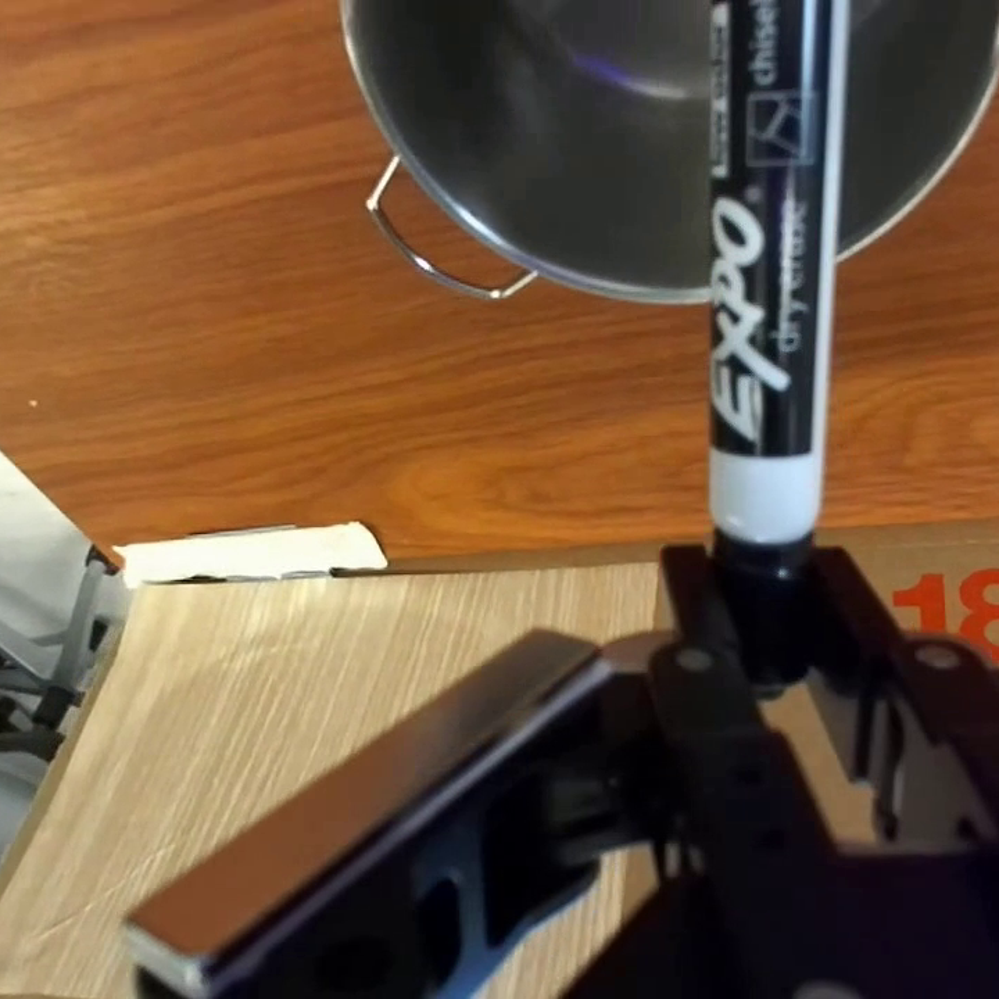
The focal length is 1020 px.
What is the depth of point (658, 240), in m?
0.186
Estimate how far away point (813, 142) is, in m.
0.127
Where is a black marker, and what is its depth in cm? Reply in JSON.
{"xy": [766, 319], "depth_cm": 13.9}
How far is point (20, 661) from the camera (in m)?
1.951
